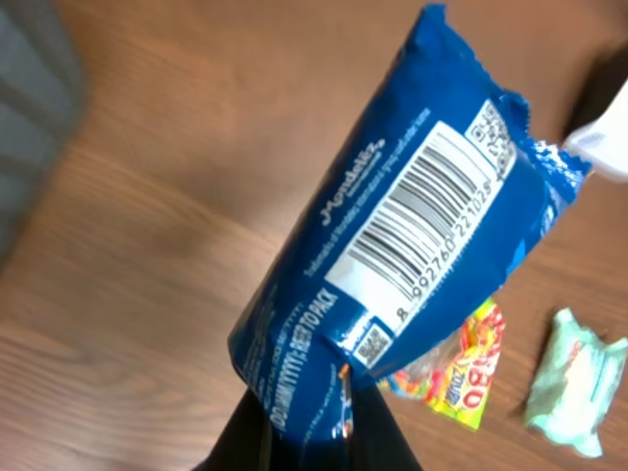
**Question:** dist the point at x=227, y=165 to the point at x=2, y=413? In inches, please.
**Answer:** Approximately 11.3 inches.

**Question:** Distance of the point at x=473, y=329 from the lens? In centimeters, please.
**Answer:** Approximately 40.1 centimeters.

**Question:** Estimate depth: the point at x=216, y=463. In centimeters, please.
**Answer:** Approximately 6.1 centimeters.

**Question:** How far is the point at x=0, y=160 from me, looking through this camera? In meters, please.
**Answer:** Approximately 0.286 meters.

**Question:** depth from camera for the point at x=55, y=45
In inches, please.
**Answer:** Approximately 11.4 inches.

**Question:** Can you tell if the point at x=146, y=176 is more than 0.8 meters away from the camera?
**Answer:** No.

